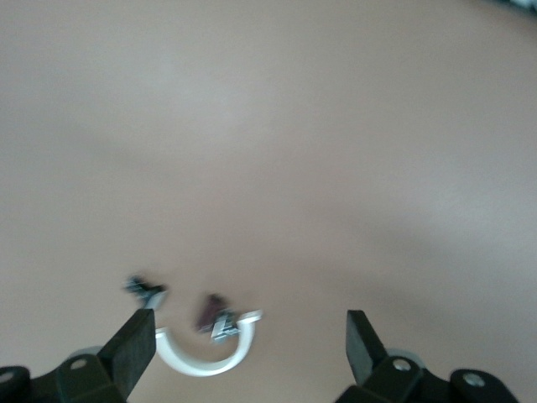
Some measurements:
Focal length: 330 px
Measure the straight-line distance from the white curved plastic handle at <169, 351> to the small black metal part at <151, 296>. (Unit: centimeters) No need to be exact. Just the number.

11

